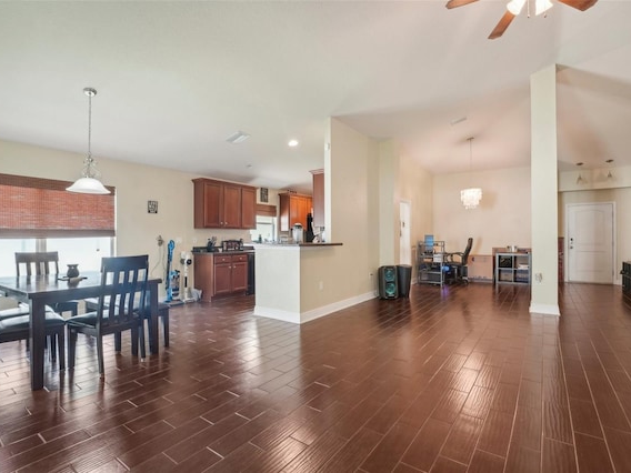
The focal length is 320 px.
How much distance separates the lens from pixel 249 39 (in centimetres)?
302

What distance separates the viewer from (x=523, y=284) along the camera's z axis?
24.0ft

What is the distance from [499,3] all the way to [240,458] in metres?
4.10

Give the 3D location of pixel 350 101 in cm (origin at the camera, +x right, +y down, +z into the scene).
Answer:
(48, -184, 433)

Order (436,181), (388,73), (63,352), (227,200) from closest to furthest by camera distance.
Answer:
(63,352), (388,73), (227,200), (436,181)

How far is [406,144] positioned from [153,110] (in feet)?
15.0

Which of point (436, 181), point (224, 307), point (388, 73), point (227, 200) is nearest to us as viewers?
point (388, 73)

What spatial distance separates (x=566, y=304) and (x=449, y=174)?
15.8ft

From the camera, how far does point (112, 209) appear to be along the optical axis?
5538 mm

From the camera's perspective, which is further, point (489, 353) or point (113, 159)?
point (113, 159)

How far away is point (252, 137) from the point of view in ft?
17.2

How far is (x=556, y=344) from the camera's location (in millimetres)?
3191

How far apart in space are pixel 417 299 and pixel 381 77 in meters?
3.79

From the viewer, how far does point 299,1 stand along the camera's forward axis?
2672 mm

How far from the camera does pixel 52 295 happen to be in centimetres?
265

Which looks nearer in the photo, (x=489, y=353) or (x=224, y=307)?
(x=489, y=353)

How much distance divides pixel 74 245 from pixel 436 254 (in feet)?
23.1

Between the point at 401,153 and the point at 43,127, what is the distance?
237 inches

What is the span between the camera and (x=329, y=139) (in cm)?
484

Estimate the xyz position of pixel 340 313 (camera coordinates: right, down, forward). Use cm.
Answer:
(38, 116, 477)

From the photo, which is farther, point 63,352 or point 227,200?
point 227,200

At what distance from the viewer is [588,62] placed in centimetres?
402

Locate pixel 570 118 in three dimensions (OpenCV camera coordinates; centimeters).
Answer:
(440, -204, 537)
